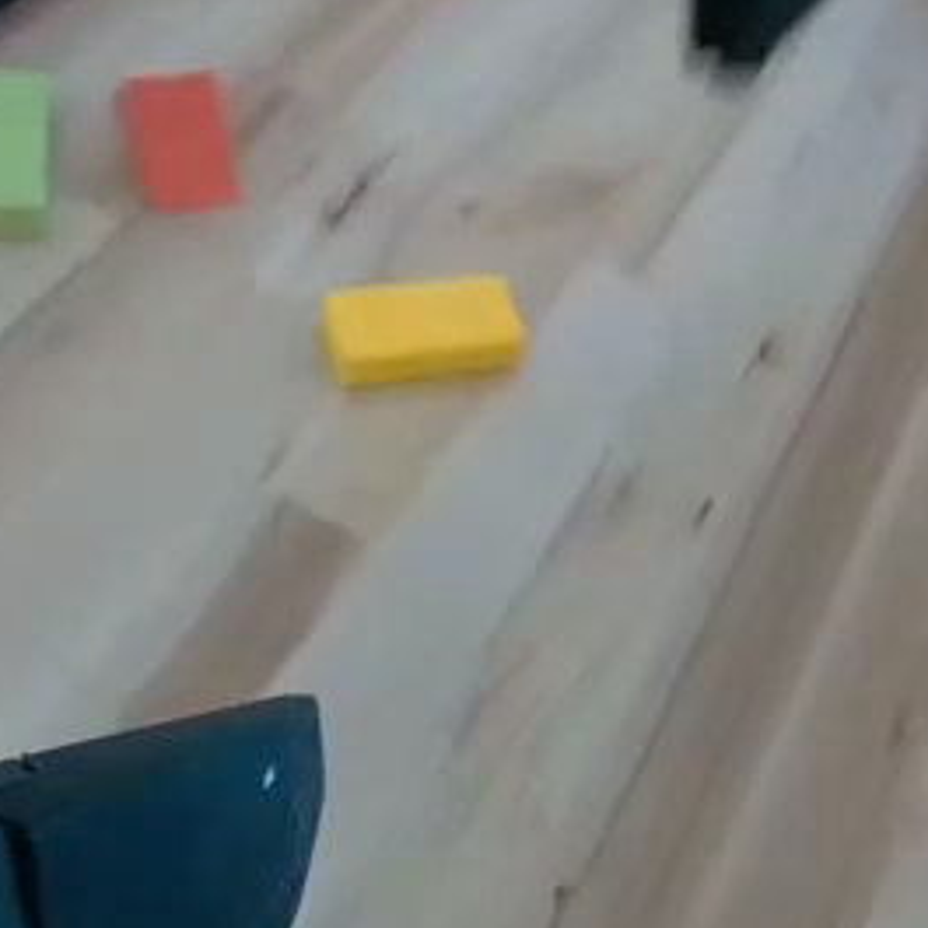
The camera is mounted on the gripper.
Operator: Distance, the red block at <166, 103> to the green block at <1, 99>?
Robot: ~0.052 m
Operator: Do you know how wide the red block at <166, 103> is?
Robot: Probably around 0.032 m.
